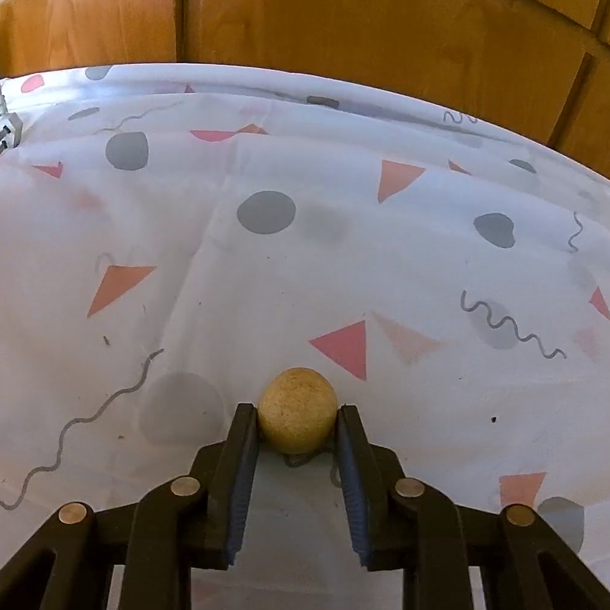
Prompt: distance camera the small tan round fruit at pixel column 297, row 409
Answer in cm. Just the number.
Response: 11.0

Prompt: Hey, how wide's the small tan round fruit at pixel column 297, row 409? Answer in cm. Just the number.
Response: 2.4

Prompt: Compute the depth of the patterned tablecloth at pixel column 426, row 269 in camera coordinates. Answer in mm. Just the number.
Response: 180

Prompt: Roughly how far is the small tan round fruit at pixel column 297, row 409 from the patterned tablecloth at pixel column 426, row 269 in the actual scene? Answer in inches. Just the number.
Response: 4.3

